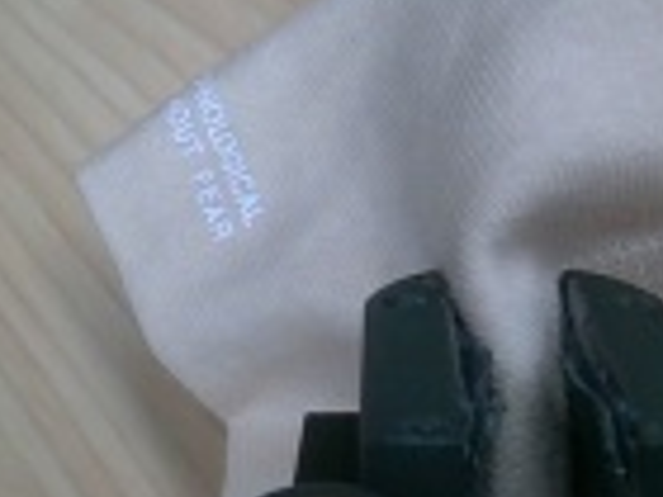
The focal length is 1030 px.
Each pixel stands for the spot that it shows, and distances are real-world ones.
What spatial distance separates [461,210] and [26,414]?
0.093 metres

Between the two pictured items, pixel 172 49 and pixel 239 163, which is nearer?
pixel 239 163

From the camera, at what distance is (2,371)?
15.9 cm

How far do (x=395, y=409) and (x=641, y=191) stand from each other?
2.8cm

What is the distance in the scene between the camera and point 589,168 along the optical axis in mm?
81

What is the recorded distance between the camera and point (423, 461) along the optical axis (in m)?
0.069

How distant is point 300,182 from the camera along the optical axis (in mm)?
101

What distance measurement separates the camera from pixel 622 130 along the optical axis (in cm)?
8.0

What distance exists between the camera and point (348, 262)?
96 millimetres

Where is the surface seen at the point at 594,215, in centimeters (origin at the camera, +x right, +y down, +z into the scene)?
(2.2, -0.3, 8.4)

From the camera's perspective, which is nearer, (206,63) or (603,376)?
(603,376)

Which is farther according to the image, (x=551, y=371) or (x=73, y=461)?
(x=73, y=461)

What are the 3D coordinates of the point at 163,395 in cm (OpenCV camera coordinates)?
(-2.5, 2.2, 15.5)

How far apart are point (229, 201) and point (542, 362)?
37 millimetres

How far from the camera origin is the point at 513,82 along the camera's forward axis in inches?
3.30

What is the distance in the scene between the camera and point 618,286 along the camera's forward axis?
0.283ft

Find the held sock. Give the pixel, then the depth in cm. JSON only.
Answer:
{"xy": [490, 144], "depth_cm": 8.4}
